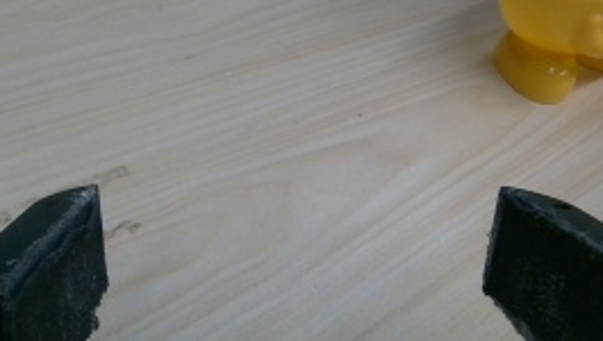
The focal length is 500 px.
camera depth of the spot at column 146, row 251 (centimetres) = 16.7
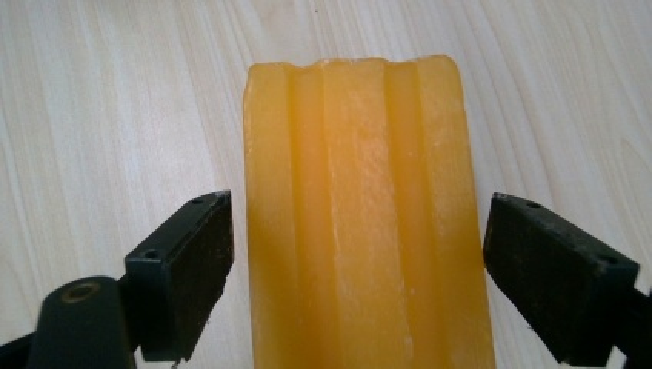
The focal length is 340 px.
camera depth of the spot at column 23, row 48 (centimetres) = 19.4
